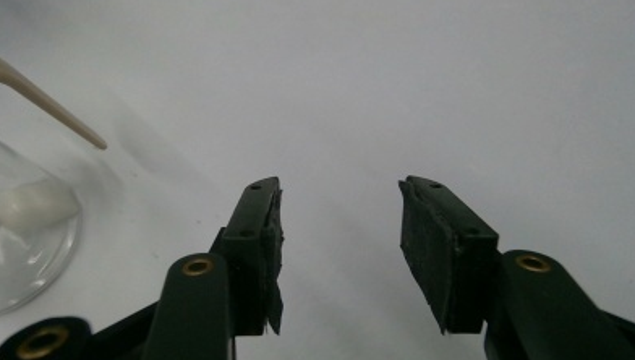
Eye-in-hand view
1. Estimate how far from the lens the spot at pixel (300,101) is. (Unit: metres)
0.218
2. What depth would a depth sensor at the camera report for the spot at pixel (507,211)? (Unit: metres)
0.176
3. The spot at pixel (477,294) or the spot at pixel (258,49), which one's closer?
spot at pixel (477,294)
